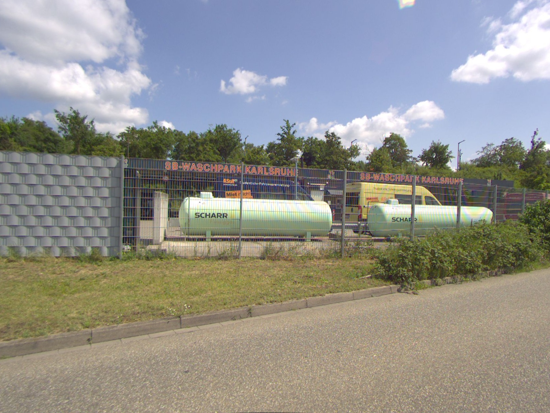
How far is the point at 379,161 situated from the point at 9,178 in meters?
58.4

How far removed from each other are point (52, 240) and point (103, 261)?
1216 millimetres

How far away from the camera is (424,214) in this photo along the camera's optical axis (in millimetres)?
12956

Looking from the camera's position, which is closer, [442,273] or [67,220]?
[67,220]

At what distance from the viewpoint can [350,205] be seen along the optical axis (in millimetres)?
16001

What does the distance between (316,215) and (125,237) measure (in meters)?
6.55

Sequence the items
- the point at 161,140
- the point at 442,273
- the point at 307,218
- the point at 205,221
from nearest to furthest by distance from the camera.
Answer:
1. the point at 442,273
2. the point at 205,221
3. the point at 307,218
4. the point at 161,140

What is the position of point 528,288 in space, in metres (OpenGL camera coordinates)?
(4.92, -1.53, -6.60)

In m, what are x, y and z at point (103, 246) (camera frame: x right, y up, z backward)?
(-3.60, -0.81, -7.04)

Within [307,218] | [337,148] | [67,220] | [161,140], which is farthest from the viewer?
[161,140]

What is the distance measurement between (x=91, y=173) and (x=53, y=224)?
1.24 metres

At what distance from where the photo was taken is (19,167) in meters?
6.69

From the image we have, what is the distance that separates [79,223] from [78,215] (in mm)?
151

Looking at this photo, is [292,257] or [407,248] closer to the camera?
[407,248]

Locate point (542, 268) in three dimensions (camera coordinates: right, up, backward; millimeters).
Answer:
(7009, -1568, -8913)

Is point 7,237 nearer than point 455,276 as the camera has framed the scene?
Yes

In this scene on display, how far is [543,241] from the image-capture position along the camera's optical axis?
34.0ft

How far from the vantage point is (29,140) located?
69151 millimetres

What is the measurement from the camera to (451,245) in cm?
791

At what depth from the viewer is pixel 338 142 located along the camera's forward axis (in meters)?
55.6

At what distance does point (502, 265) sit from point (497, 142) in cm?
8537

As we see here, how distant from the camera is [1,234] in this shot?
6.63 m

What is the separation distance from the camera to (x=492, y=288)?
6541mm
